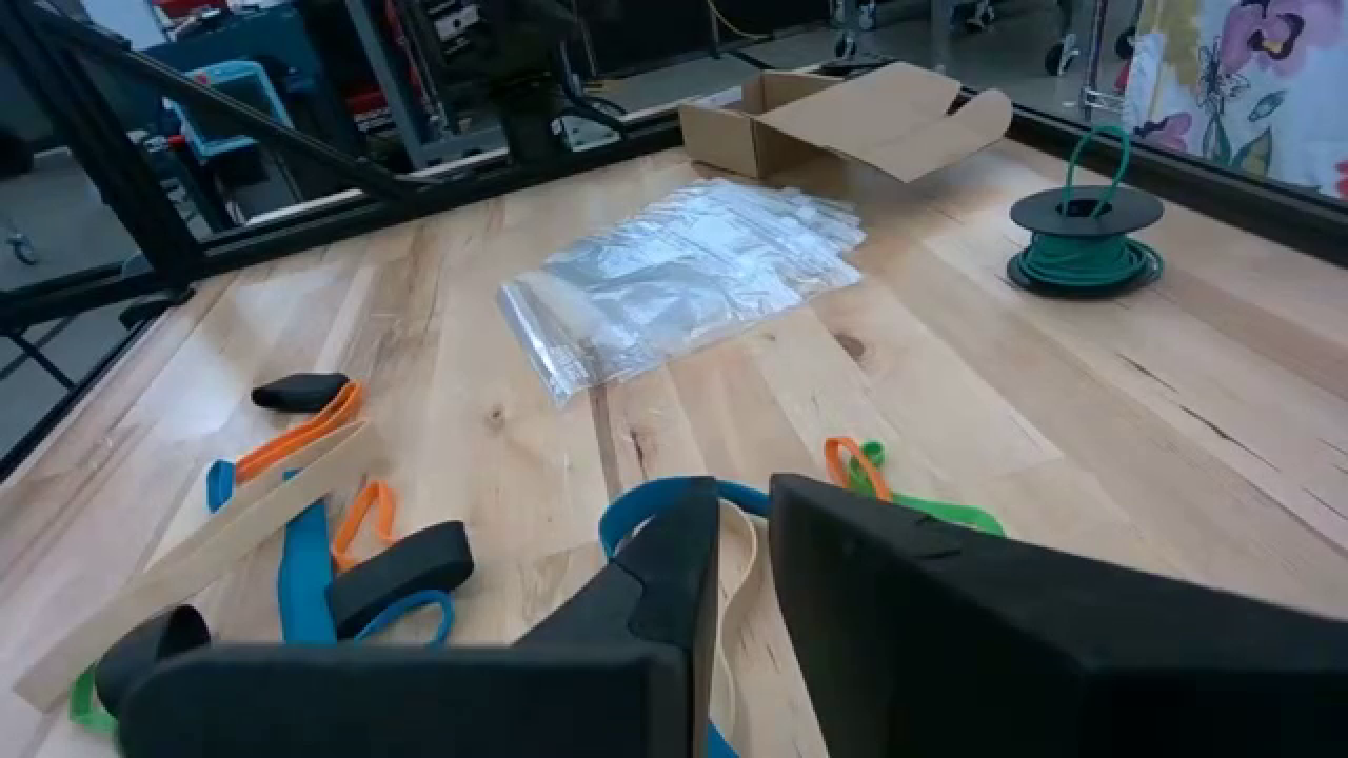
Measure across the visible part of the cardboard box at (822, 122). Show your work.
Actual size ≈ 26.2 cm
Opposite edges: (681, 122), (1009, 122)
Size in pixels = 1009 - 681 = 328 px
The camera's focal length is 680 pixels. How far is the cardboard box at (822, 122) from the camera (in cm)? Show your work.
Depth = focal length * actual size / size in pixels = 680 * 26.2 / 328 = 54.3 cm
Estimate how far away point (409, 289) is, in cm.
52.6
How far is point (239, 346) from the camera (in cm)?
50.7
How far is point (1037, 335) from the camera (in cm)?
32.1
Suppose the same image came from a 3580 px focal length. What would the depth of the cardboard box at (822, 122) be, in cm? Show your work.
Depth = focal length * actual size / size in pixels = 3580 * 26.2 / 328 = 286.0 cm
